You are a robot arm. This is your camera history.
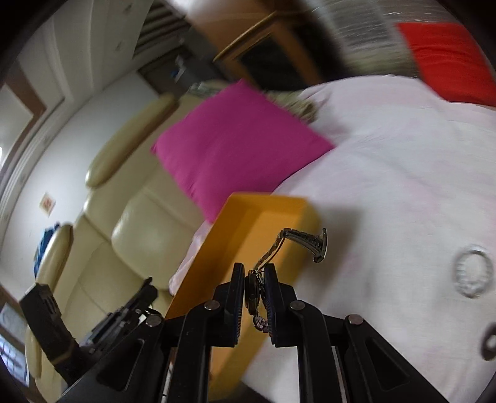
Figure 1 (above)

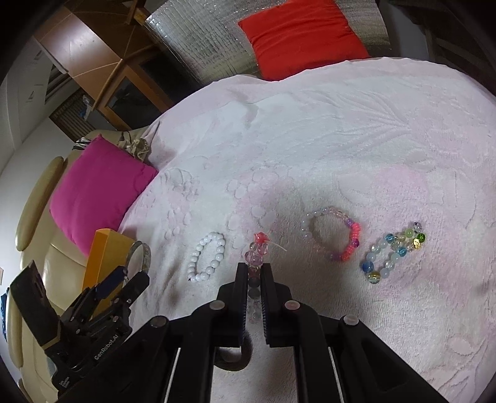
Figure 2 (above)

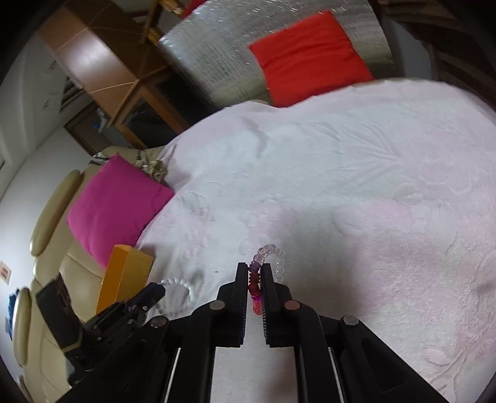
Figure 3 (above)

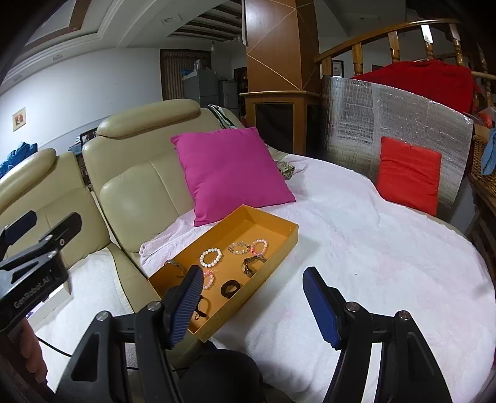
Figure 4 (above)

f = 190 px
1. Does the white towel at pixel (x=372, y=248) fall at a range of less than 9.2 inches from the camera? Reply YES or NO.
NO
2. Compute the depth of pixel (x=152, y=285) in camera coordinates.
15.8 inches
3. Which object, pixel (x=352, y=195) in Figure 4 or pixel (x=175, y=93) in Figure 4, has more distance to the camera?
pixel (x=175, y=93) in Figure 4
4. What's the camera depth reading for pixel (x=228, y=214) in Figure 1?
16.1 inches
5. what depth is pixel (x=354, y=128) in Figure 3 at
11.0 inches
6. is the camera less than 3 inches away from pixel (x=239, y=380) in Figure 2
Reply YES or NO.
NO
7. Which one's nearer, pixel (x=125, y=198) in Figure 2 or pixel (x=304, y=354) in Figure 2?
pixel (x=304, y=354) in Figure 2
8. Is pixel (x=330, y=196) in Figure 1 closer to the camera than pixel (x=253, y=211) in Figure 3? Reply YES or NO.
NO
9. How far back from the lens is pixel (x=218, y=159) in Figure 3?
21.0 inches
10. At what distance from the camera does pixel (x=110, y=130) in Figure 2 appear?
31.3 inches
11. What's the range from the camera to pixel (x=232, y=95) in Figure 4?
169.7 inches
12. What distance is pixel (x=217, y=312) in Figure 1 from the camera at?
2.9 inches
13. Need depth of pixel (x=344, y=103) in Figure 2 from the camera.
9.3 inches
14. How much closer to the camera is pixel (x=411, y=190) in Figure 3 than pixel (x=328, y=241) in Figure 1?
4.8 inches
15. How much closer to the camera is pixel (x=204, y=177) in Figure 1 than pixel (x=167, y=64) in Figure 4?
101.7 inches
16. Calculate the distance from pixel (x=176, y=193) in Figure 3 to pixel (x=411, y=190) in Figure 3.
24.1 inches
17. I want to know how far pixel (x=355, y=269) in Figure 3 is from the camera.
6.4 inches
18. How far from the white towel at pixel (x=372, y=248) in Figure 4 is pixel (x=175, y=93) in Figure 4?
192.2 inches
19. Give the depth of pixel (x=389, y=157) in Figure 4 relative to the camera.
32.7 inches
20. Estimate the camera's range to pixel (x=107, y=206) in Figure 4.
21.3 inches
